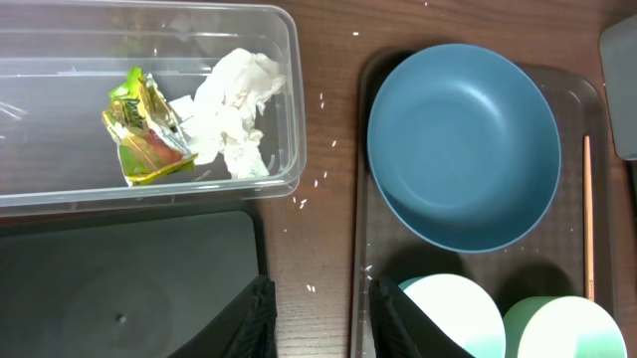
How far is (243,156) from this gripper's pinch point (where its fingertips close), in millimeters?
216

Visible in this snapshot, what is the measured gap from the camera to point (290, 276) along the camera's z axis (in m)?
0.314

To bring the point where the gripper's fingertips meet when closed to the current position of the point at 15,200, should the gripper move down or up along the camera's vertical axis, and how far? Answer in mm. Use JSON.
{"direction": "up", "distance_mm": 21}

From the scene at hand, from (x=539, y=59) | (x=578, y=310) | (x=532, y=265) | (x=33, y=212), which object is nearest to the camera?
(x=33, y=212)

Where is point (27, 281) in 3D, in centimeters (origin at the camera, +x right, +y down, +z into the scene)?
(-25.3, 8.8, 27.5)

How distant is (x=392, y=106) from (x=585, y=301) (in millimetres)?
268

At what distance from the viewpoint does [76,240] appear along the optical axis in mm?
285

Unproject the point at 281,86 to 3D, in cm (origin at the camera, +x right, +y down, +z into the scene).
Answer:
(-3.2, -7.6, 26.2)

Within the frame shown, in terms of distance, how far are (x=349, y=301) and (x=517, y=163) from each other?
229mm

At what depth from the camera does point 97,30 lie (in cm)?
24.4

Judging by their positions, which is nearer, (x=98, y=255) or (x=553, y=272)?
(x=98, y=255)

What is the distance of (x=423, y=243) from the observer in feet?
1.106

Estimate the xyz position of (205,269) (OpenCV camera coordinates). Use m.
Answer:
(-0.107, 0.084, 0.300)

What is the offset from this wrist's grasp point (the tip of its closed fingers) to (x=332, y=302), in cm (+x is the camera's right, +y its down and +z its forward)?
(1.3, 8.8, 22.2)

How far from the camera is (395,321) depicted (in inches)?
2.68

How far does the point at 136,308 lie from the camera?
0.941ft

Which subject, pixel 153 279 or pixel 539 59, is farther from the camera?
pixel 539 59

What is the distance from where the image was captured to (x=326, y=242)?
12.73 inches

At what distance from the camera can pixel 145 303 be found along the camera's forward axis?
0.946 feet

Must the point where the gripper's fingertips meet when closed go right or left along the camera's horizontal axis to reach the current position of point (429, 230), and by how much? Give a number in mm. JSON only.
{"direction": "right", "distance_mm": 108}

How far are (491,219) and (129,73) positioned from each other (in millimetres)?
373

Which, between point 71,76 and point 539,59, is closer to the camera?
point 71,76

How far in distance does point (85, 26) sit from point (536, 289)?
0.489 metres

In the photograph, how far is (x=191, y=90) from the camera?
30.9 cm

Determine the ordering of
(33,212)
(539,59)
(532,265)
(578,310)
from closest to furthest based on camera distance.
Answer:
(33,212)
(578,310)
(532,265)
(539,59)

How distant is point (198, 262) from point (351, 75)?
9.62 inches

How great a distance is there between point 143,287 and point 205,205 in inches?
3.57
